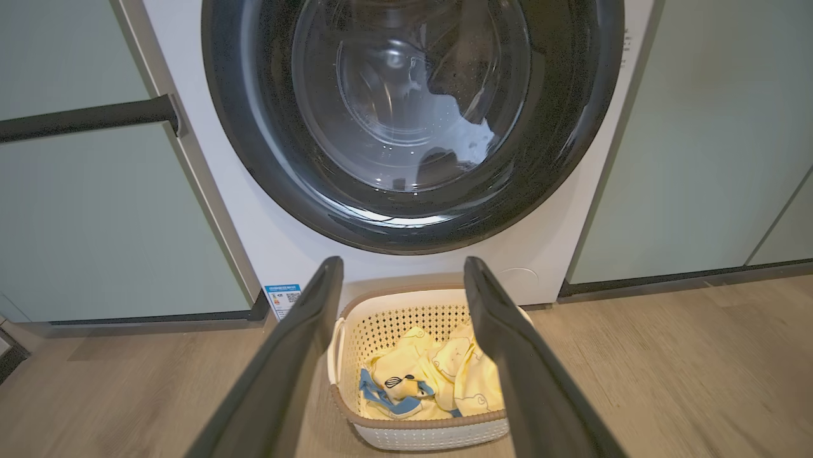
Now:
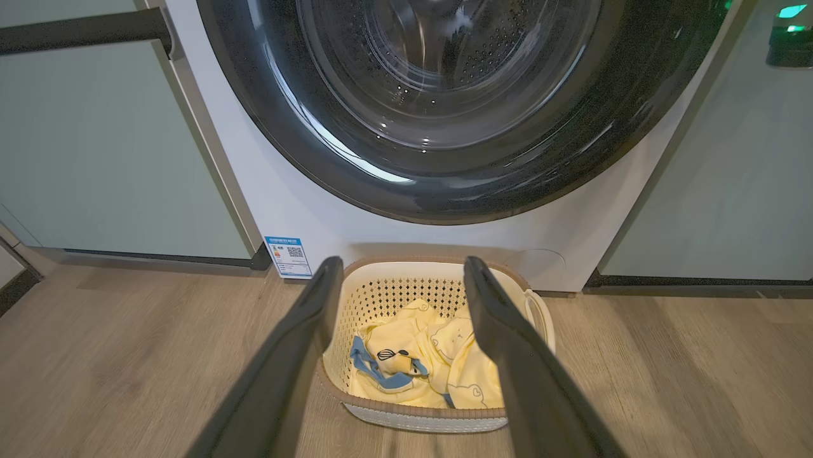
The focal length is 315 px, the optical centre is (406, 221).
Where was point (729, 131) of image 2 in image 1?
[648, 154]
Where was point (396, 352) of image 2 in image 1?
[403, 378]
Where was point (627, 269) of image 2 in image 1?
[591, 276]
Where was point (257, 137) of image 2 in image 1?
[260, 197]
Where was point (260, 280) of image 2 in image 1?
[258, 330]
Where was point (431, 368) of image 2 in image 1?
[436, 388]
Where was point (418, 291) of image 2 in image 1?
[413, 320]
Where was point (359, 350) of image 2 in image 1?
[366, 381]
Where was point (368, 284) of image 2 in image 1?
[367, 318]
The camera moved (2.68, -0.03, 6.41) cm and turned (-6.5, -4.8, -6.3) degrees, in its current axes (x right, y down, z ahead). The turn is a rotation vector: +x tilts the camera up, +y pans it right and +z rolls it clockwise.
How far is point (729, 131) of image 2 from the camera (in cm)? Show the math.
Match in image 1: (648, 154)
Lens distortion: too large to triangulate
Depth ~ 36.0 cm
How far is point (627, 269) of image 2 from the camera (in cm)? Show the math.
Match in image 1: (591, 276)
Lens distortion: small
Corrected for the turn = (591, 276) rotated by (6.5, 4.8, 6.3) degrees = (619, 264)
Parallax in x = 619 - 627 = -8 px, too small to triangulate
Depth ~ 54.1 cm
